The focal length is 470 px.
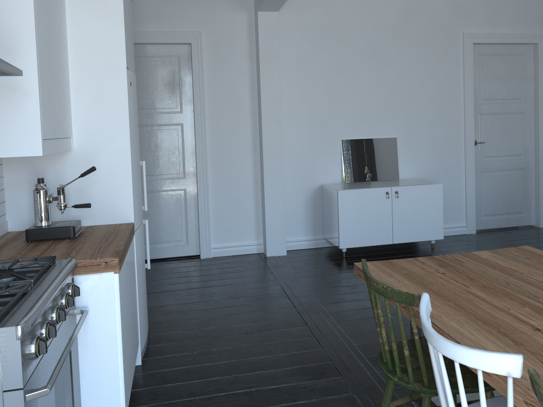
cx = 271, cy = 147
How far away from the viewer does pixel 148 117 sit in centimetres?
503

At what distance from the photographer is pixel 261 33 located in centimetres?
499

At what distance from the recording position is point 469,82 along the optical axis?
5.71 metres

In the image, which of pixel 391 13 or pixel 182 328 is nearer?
pixel 182 328

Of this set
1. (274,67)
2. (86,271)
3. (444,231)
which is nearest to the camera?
(86,271)

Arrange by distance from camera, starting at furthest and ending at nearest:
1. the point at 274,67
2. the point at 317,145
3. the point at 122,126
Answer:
the point at 317,145
the point at 274,67
the point at 122,126

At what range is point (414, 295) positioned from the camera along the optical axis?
1622 millimetres

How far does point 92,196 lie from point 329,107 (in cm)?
323

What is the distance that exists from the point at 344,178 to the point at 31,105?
12.7 ft

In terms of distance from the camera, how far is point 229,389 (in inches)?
99.8

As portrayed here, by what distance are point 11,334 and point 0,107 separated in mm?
1115

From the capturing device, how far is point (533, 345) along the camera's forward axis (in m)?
1.45

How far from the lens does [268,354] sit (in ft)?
9.59

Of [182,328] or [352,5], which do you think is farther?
[352,5]

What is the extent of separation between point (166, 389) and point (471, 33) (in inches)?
202

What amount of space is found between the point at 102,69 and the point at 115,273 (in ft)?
4.15

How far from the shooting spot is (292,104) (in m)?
5.30

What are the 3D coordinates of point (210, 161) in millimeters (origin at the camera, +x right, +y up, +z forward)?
(-673, -154, 5134)

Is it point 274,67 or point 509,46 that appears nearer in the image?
point 274,67

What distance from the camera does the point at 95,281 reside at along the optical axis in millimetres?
2023

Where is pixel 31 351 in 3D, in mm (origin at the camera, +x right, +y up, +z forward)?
(-713, -603, 1384)

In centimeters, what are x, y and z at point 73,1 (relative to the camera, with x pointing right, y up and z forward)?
(-114, 85, 269)

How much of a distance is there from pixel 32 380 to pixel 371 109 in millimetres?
4654
